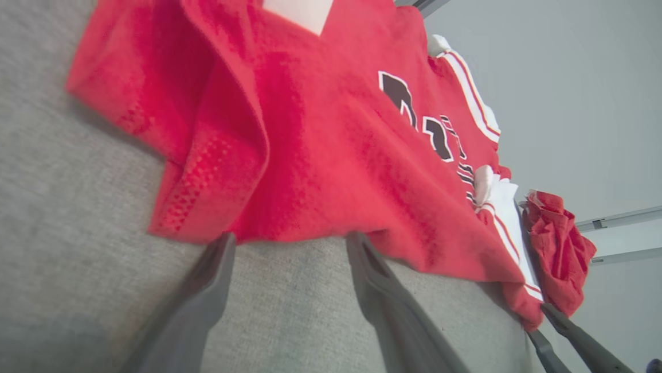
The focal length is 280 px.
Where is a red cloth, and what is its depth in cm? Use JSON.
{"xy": [556, 253], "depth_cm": 38.8}
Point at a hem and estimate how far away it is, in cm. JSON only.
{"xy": [272, 218], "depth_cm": 9.7}
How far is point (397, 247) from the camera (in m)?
0.141
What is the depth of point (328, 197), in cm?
10.1
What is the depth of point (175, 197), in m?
0.081
